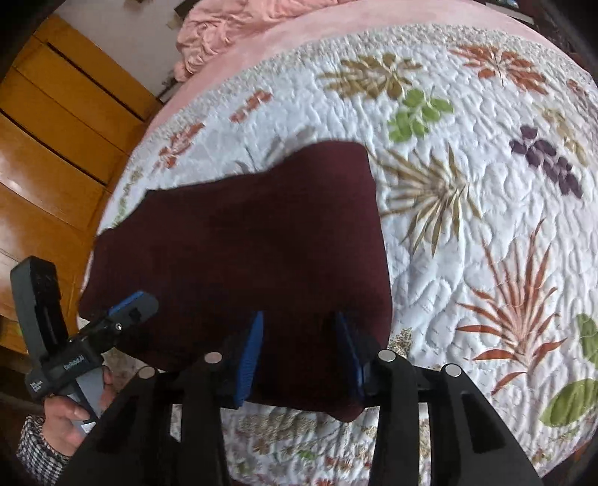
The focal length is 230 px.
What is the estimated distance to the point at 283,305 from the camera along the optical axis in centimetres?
14.4

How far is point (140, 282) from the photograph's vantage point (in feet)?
0.714

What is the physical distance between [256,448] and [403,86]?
367mm

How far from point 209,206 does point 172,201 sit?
0.088m

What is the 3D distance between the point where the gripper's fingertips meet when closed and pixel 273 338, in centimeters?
2.6

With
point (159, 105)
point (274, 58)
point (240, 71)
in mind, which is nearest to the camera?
point (274, 58)

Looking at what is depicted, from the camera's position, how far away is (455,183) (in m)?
0.132

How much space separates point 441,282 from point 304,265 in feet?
0.288

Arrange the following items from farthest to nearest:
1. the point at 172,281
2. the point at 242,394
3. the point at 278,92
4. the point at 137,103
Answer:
1. the point at 137,103
2. the point at 278,92
3. the point at 172,281
4. the point at 242,394

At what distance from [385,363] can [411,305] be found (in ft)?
0.204

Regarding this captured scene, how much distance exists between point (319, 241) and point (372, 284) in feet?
0.142

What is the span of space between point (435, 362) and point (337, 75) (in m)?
0.335

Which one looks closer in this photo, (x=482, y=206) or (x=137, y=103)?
(x=482, y=206)

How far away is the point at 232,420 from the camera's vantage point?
0.450 ft

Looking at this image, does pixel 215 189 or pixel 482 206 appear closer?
pixel 482 206

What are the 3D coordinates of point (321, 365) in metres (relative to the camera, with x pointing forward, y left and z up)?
(0.122, -0.014, -0.064)

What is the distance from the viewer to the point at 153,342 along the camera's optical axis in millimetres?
177

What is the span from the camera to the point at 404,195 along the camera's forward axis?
0.147 meters

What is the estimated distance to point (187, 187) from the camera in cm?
26.1

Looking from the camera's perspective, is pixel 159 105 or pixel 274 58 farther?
pixel 159 105

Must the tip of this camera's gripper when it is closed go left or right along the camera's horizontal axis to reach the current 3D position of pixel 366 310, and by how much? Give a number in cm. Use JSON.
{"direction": "right", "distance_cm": 3.8}

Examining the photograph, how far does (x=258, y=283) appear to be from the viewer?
0.517 feet

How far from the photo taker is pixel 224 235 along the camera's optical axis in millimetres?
189

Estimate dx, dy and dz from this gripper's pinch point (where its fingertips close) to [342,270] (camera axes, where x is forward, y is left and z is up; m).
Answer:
(0.007, -0.025, 0.027)

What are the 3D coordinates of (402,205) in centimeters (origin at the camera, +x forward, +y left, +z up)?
(14.6, -7.2, 3.5)

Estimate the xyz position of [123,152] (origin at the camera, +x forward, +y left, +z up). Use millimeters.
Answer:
(1374, 1479, 865)

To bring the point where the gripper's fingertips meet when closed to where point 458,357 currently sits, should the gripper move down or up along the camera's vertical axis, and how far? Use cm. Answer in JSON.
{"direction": "down", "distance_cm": 2.2}
